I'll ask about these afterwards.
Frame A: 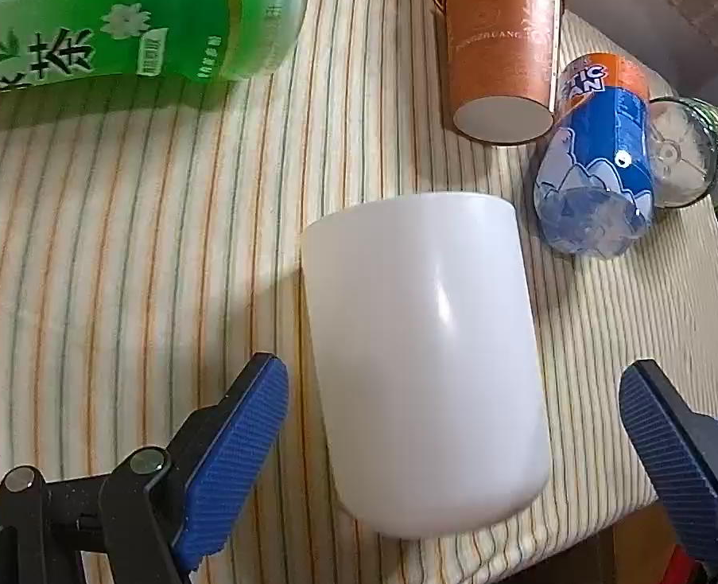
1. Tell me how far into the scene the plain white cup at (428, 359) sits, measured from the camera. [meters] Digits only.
0.121
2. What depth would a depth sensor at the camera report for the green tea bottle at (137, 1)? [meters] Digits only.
0.119
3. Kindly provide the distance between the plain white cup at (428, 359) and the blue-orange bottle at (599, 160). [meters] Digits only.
0.158
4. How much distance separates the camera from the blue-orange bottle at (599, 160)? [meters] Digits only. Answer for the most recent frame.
0.213
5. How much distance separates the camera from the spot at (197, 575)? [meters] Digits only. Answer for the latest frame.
0.141
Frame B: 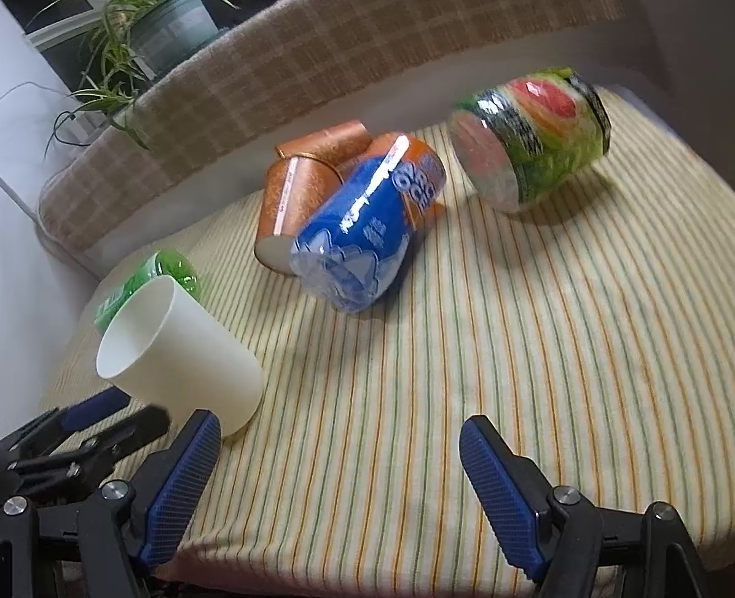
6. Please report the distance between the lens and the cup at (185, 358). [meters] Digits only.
0.190
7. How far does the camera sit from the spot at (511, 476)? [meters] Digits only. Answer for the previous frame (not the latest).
0.120
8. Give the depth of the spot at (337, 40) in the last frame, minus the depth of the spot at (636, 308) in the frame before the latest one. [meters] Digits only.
0.045
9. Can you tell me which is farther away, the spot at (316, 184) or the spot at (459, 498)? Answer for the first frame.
spot at (316, 184)
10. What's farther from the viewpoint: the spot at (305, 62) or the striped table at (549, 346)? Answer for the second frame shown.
spot at (305, 62)
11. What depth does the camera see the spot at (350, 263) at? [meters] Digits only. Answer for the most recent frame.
0.217
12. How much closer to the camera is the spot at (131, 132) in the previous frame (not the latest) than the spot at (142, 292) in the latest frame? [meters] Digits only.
0.054
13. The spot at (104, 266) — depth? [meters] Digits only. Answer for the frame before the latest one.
0.151
